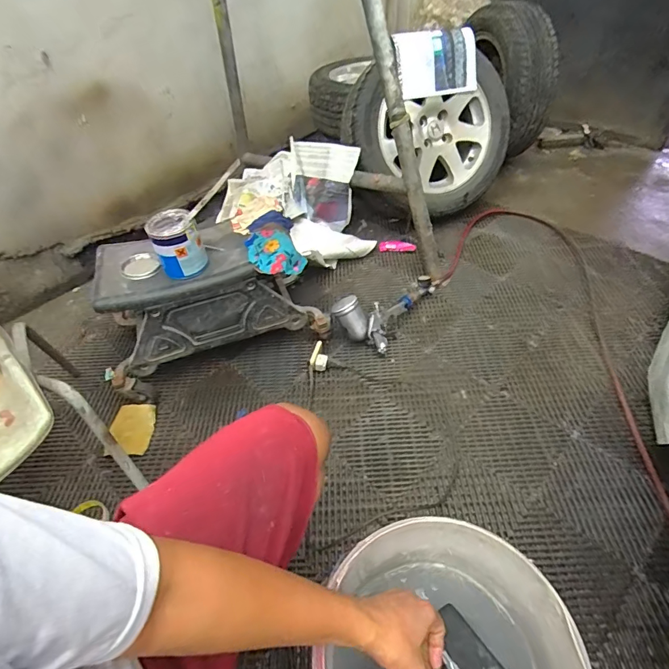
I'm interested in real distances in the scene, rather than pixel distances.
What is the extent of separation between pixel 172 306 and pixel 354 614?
75.6cm

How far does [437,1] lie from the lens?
69.36 inches

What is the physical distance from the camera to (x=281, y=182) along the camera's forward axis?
142.0cm

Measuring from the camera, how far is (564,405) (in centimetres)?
102.2

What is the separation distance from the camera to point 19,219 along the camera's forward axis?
1.37 metres

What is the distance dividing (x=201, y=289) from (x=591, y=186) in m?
1.59

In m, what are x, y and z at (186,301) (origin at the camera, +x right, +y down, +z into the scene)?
(-0.343, -0.077, 0.985)

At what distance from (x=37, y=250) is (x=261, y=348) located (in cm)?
100.1

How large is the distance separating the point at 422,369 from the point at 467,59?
1.00 m

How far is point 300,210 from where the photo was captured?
142.1cm

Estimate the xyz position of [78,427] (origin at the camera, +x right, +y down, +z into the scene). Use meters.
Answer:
(-0.638, 0.233, 1.059)

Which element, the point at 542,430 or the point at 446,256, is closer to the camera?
the point at 542,430

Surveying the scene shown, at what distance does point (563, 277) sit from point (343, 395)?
2.627 feet

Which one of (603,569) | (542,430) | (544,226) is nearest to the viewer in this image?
(603,569)

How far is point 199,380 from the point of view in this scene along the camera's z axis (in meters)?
1.16

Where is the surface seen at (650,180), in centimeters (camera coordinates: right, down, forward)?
(129.0, -62.9, 173.3)

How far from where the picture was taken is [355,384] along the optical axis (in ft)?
3.68

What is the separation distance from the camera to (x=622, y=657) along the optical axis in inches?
27.62

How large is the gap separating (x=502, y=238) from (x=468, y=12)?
1091mm

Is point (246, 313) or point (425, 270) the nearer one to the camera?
point (246, 313)

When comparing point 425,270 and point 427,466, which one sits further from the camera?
point 425,270

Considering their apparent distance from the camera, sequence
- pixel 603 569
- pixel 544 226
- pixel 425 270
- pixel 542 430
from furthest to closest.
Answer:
pixel 544 226 → pixel 425 270 → pixel 542 430 → pixel 603 569

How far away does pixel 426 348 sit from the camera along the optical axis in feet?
3.87
